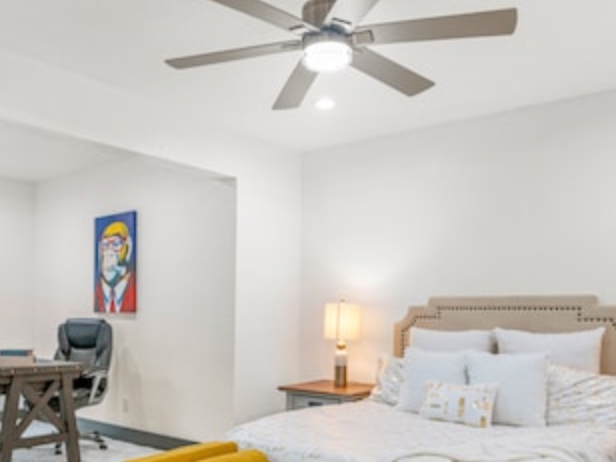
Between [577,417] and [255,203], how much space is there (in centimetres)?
280

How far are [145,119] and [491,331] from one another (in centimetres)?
273

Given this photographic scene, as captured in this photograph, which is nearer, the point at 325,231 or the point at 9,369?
the point at 9,369

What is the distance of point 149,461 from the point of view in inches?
98.7

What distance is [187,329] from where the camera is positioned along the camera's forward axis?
5.32 meters

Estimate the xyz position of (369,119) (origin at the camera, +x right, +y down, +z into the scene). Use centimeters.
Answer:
(43, -80, 468)

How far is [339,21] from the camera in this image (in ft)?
8.02

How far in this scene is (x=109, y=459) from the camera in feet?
16.0

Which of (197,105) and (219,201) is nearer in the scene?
(197,105)

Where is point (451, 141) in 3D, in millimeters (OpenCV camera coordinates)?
(1047, -645, 4760)

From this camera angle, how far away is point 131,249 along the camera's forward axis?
5.80 meters

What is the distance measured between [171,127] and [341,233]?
5.51 feet

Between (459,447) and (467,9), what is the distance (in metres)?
2.03

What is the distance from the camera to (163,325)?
5.51m

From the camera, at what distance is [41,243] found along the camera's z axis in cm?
685

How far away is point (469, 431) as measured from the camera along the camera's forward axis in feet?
10.5

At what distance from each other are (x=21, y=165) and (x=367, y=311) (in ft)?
12.5

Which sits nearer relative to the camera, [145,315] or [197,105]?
[197,105]

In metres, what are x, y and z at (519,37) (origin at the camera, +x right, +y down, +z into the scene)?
(1.07, -0.98, 3.38)

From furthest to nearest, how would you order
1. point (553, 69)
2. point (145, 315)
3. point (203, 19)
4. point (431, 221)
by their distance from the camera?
point (145, 315), point (431, 221), point (553, 69), point (203, 19)

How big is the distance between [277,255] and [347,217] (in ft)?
2.18

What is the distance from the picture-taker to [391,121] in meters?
4.73

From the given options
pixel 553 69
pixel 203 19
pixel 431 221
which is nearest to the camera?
pixel 203 19
